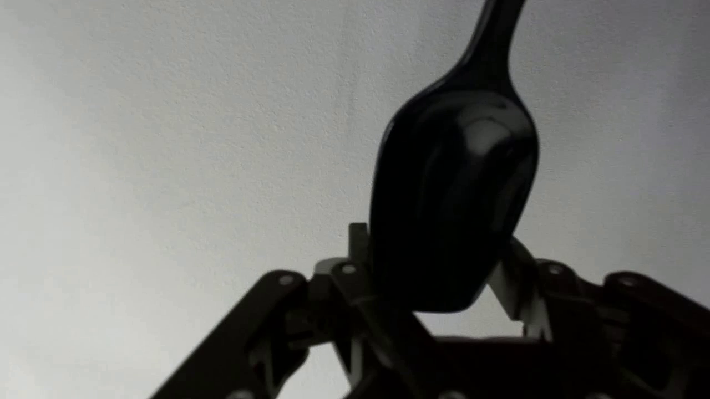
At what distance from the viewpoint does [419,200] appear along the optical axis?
0.134m

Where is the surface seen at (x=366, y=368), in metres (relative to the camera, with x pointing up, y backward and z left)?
(-0.041, -0.100, -0.002)

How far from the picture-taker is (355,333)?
103 millimetres

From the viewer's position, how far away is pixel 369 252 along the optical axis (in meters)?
0.138

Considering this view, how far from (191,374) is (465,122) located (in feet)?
0.322

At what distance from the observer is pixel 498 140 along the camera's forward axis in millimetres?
125

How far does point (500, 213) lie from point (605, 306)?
40 mm

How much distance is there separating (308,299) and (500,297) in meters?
0.077

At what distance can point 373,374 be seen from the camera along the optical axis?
3.40 inches

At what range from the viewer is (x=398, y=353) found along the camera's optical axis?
82 mm

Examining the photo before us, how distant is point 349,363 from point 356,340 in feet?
0.042

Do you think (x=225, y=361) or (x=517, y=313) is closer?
(x=225, y=361)

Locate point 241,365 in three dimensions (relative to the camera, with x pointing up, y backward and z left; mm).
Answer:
(-34, -84, 24)

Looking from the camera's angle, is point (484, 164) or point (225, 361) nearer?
point (225, 361)

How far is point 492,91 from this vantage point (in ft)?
0.410

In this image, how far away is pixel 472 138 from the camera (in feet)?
0.409

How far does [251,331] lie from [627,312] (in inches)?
4.00

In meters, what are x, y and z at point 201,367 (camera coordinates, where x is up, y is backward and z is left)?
(-0.034, -0.084, 0.032)

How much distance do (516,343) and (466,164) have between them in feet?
0.180

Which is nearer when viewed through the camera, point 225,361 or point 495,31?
point 225,361

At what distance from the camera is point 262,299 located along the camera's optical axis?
4.20 inches
